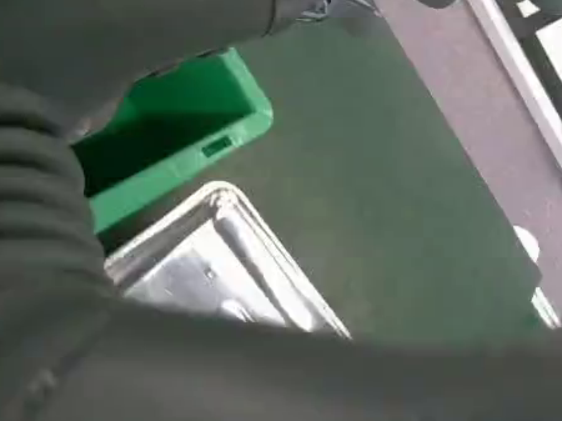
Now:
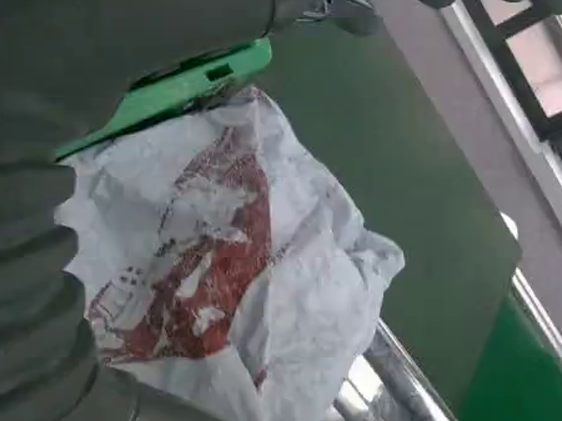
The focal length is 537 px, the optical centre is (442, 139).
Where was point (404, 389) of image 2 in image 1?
out of view
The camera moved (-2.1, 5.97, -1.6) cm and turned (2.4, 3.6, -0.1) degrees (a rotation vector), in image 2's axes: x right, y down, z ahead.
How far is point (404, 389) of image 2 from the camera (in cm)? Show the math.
Match in image 1: out of view, so can't triangulate
Estimated depth: about 38.9 cm
